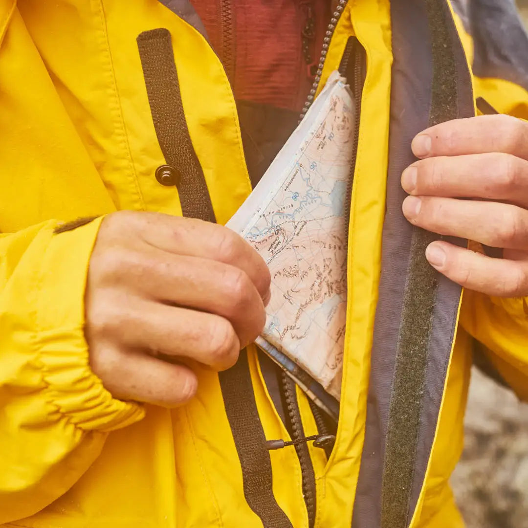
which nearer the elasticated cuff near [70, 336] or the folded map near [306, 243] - the elasticated cuff
